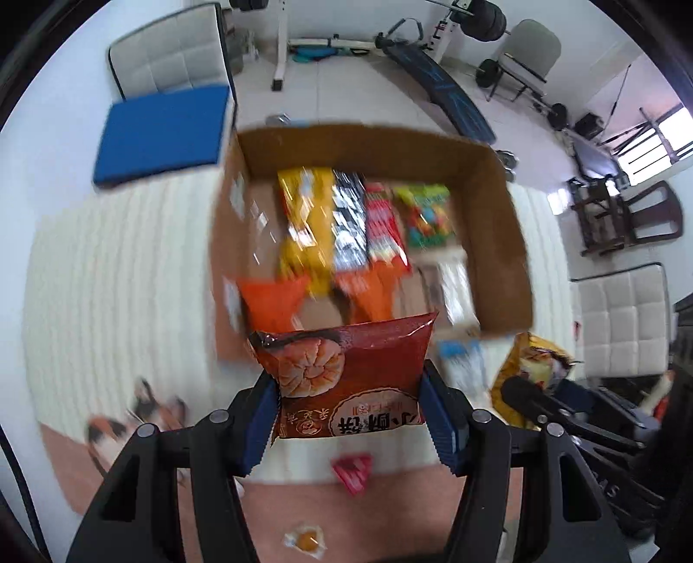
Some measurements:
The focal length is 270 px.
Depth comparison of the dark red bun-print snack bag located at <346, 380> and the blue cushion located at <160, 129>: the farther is the blue cushion.
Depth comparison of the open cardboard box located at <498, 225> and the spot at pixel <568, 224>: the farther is the spot at pixel <568, 224>.
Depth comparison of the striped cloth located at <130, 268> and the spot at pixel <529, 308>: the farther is the striped cloth located at <130, 268>.
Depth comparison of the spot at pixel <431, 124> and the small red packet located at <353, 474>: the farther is the spot at pixel <431, 124>.
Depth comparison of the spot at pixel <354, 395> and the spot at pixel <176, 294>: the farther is the spot at pixel <176, 294>.
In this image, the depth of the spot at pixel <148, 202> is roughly 32.3 centimeters.
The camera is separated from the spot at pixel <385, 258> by 33.8 centimeters.
